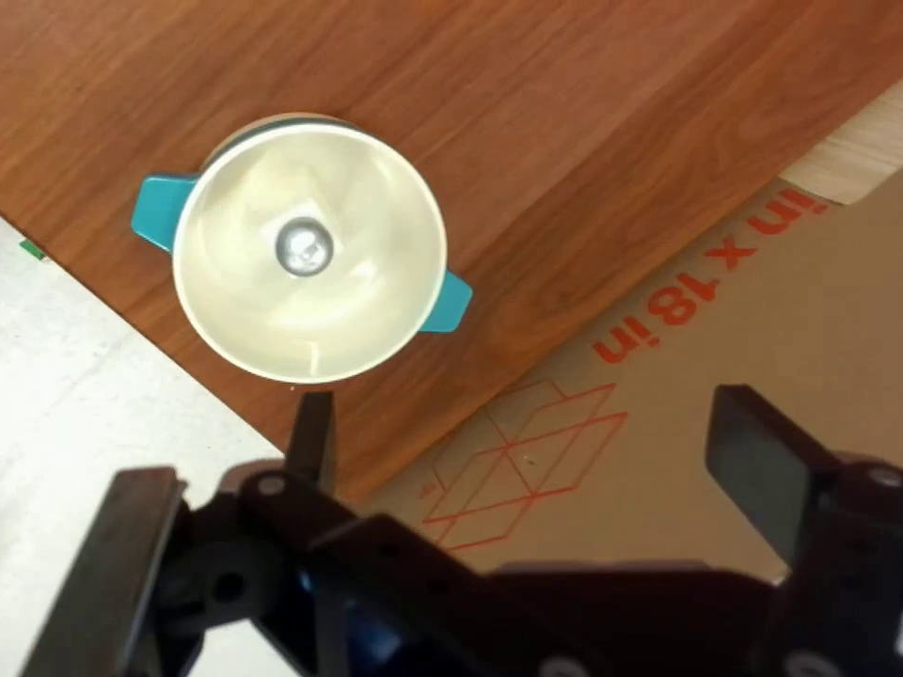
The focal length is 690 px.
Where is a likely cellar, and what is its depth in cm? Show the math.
Location: (306, 245)
Edge pixels: (288, 225), (319, 272)
Size in the image = √((319 − 288)² + (272 − 225)²) = 56 px
Actual size ≈ 2.3 cm
Depth = focal length × actual size ÷ size in the image = 690 × 2.3 ÷ 56 = 28.3 cm
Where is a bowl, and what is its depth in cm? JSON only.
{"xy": [241, 321], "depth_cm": 36.2}
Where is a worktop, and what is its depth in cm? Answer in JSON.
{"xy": [646, 94], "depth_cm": 38.2}
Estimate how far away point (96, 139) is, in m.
0.331
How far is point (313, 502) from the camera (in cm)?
10.9
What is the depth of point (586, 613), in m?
0.088
